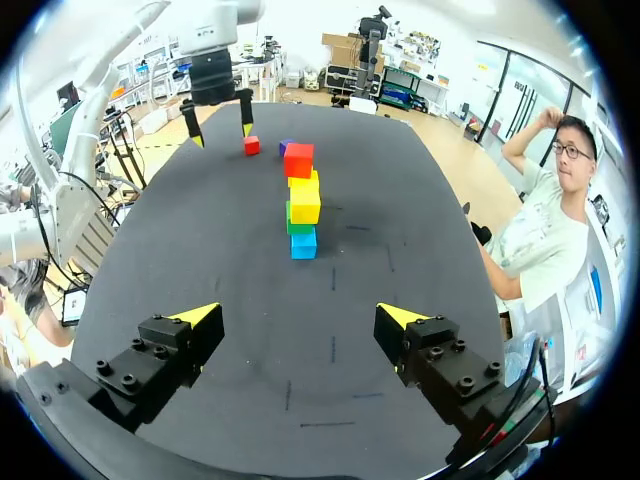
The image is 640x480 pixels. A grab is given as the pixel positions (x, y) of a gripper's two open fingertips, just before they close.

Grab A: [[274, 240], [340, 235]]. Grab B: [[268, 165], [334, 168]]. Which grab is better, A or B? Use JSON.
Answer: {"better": "B", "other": "misses"}

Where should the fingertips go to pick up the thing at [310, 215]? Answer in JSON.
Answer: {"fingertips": [[285, 204], [318, 163]]}

